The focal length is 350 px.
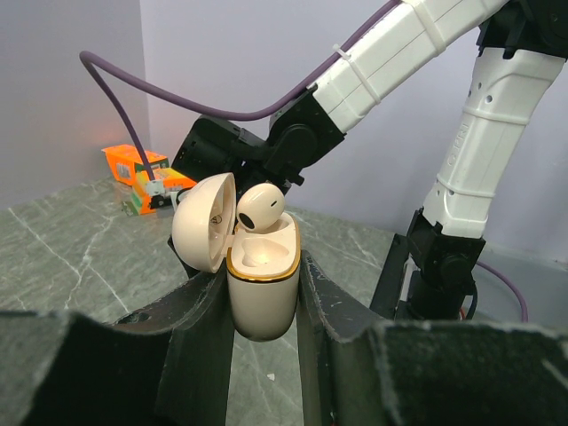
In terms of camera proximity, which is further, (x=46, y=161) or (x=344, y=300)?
(x=46, y=161)

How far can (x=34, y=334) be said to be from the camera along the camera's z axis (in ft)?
0.109

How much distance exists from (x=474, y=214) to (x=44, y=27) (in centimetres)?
79.8

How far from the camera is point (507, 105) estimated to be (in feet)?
1.089

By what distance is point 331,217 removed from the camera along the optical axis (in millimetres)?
753

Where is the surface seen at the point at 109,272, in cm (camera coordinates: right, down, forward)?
(-26.2, 8.7, 52.3)

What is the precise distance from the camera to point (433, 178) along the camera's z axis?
68.7cm

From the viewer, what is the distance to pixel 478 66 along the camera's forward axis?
13.78 inches

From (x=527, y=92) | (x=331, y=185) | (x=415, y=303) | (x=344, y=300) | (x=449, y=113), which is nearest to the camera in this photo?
(x=344, y=300)

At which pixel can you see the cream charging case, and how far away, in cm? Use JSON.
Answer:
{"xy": [264, 293], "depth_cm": 10.0}

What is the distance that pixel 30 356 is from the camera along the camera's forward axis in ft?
0.105

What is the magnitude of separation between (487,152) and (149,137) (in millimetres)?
842

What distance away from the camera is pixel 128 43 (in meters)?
0.811

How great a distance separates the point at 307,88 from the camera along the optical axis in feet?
1.111

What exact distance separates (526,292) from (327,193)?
0.415 metres

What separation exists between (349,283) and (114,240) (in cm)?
40.9

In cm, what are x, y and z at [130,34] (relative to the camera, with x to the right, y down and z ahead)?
(-35.8, -42.4, 80.6)

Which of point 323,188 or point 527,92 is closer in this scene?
point 527,92
